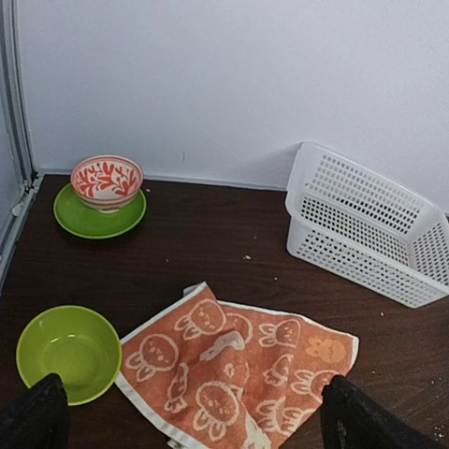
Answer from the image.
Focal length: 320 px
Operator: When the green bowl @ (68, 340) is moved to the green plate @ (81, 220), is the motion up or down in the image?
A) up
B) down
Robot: A
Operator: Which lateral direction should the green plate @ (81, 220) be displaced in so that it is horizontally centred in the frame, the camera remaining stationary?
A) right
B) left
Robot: A
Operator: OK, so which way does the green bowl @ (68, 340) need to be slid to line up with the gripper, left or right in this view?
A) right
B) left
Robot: A
